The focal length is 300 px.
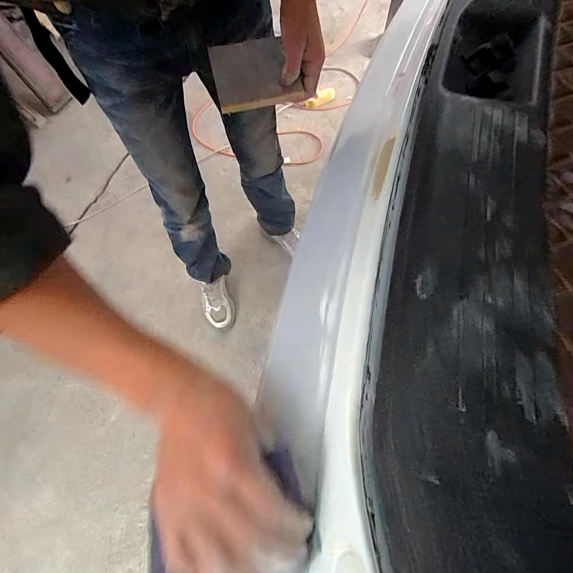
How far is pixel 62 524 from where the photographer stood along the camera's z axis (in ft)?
2.869

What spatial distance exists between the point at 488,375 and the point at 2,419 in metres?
1.451

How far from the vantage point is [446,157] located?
0.266 meters

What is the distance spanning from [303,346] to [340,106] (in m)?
1.585

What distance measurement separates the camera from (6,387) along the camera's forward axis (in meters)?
1.072

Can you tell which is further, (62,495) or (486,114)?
(62,495)

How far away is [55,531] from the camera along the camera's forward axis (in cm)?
86.9

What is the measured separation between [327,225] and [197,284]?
951 millimetres

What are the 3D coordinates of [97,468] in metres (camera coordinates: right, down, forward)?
(-0.587, 0.564, 0.931)

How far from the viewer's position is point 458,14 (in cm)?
35.6

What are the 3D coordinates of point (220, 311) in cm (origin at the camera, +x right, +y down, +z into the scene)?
(-23.2, 8.7, 106.0)

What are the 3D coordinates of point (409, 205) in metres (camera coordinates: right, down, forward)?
(0.107, -0.071, 0.261)

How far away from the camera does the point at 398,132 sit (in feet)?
1.041

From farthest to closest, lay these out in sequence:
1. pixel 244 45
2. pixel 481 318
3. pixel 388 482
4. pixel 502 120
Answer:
pixel 244 45
pixel 502 120
pixel 481 318
pixel 388 482

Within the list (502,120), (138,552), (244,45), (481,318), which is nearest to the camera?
(481,318)

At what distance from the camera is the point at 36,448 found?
0.990 meters

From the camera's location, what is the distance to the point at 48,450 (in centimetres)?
98.1

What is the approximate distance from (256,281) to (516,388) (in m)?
1.015

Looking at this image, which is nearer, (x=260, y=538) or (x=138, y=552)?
(x=260, y=538)

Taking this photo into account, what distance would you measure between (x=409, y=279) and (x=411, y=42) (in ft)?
1.270

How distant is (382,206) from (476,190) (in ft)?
0.246

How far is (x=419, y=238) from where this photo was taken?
0.784ft

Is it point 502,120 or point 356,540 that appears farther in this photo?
point 502,120
